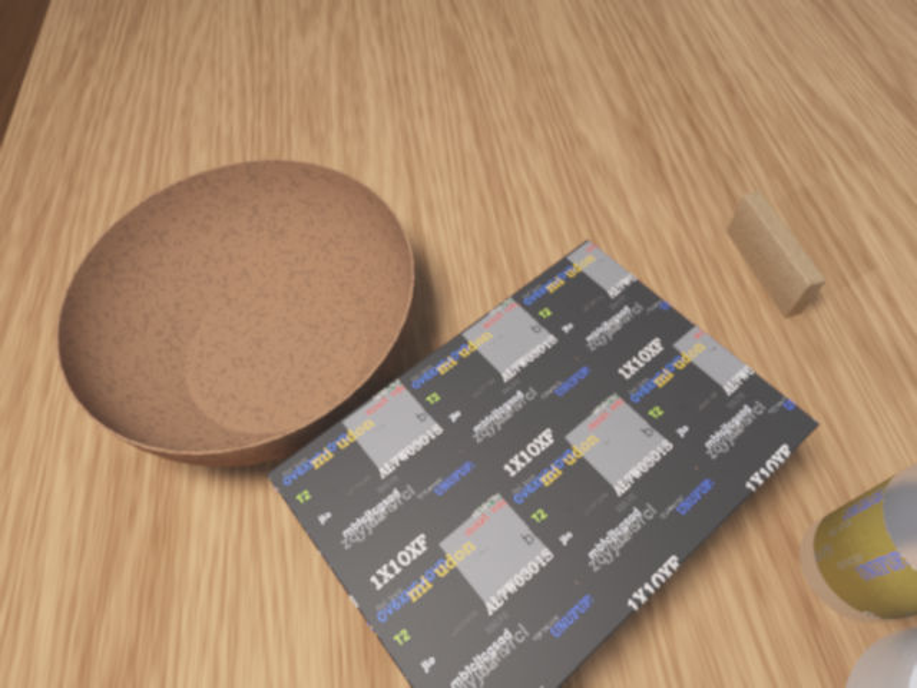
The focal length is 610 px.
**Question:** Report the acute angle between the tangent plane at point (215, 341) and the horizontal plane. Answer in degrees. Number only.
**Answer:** 0

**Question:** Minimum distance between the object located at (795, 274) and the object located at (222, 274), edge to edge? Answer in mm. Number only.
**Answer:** 203

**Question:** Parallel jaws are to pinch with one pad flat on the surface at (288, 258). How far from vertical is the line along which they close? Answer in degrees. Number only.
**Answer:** 39

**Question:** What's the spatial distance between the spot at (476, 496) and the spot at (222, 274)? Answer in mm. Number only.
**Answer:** 231

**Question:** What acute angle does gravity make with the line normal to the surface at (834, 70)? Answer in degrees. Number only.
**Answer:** 0

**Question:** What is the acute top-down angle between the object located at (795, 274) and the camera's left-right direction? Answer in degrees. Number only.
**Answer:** 74

